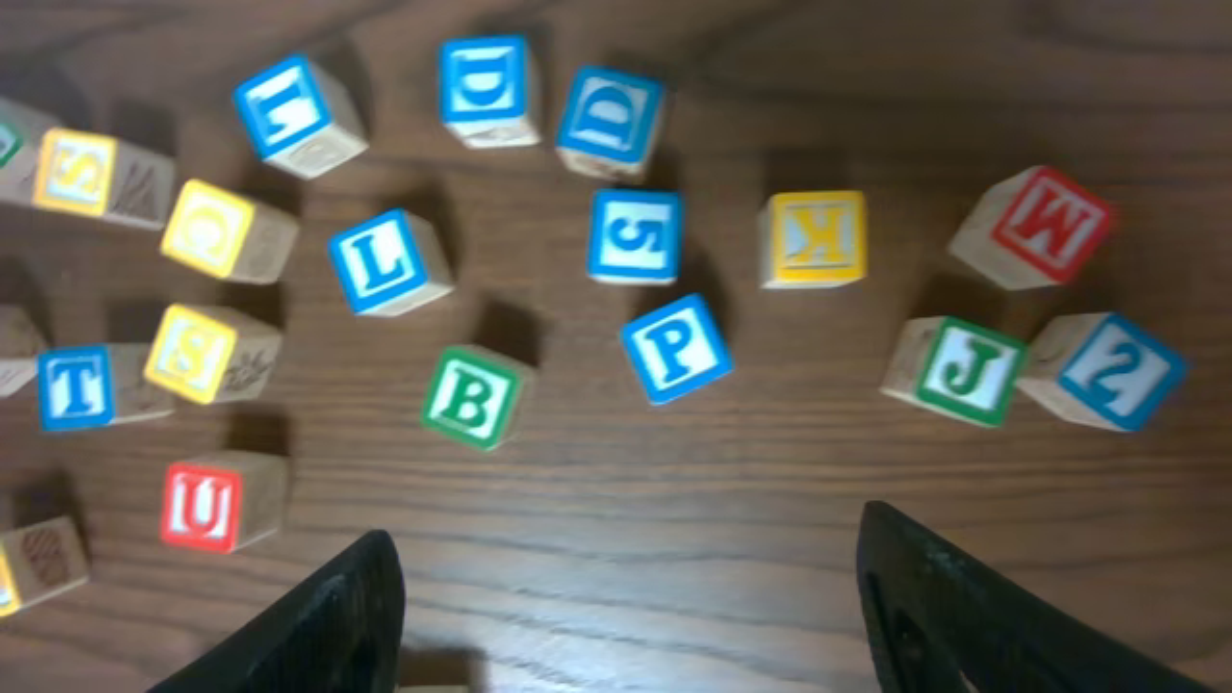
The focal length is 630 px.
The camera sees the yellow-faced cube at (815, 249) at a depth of 8.3 inches.
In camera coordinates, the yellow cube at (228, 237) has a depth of 9.1 inches.
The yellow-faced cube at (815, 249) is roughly 1.3 inches across.
